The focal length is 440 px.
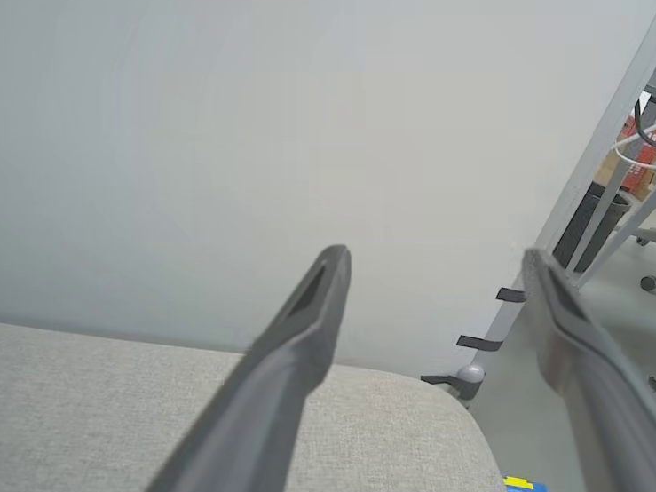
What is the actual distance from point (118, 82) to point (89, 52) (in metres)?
0.033

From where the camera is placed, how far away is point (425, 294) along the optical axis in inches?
22.36

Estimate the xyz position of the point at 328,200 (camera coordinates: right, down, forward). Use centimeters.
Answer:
(0.1, -5.2, 50.4)

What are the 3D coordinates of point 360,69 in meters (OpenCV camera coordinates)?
(0.031, -0.173, 0.423)

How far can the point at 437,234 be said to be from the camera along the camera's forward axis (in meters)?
0.518

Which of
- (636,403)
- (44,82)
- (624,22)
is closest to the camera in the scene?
(636,403)

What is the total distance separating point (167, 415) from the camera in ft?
1.119

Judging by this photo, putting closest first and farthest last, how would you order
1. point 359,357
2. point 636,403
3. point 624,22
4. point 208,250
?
point 636,403, point 624,22, point 208,250, point 359,357

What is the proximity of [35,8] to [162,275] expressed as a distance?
0.294 metres

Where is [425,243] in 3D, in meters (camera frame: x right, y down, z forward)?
(0.118, -0.002, 0.526)

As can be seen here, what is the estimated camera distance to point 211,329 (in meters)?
0.614

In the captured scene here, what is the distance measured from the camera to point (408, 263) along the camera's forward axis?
0.544m

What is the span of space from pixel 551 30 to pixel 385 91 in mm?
176

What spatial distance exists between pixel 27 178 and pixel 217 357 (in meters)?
0.293

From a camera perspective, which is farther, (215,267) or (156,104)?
(215,267)

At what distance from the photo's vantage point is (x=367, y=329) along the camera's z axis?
1.984 ft

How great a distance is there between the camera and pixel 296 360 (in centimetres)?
8.2

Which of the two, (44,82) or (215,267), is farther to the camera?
(215,267)

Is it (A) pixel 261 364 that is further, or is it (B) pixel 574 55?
(B) pixel 574 55

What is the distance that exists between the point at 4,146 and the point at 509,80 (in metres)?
0.514

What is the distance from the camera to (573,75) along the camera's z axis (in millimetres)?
405

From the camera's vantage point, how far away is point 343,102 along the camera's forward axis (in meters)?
0.442

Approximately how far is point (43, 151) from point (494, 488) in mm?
537
